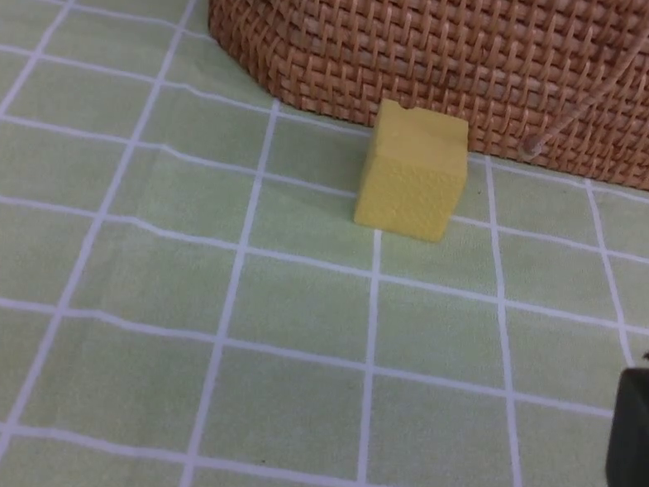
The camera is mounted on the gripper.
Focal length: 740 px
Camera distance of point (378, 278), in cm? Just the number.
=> 27.2
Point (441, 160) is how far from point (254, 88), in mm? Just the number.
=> 102
